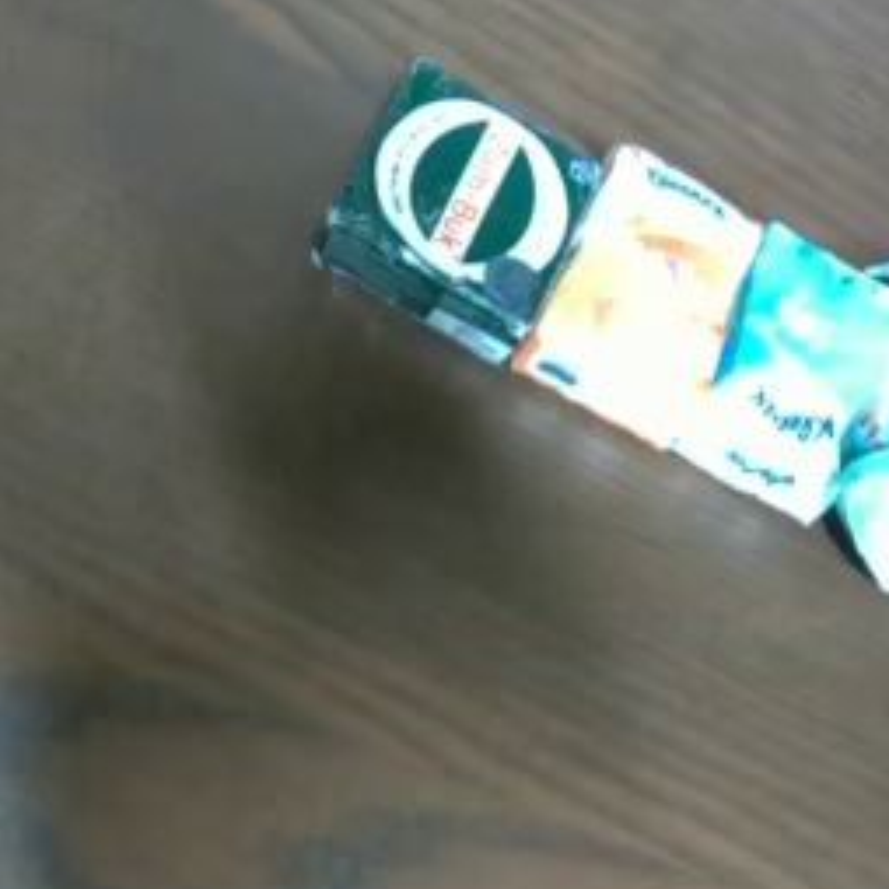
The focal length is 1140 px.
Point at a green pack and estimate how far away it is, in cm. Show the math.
Location: (453, 215)
Edge pixels: (406, 309), (515, 113)
Size in the image = sqrt((515 - 406)^2 + (309 - 113)^2) = 224 px
Real size: about 6.4 cm
Depth = focal length * real size / size in the image = 1140 * 6.4 / 224 = 32.6 cm
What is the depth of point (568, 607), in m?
0.312
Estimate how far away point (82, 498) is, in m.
0.282
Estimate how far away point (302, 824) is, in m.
0.278
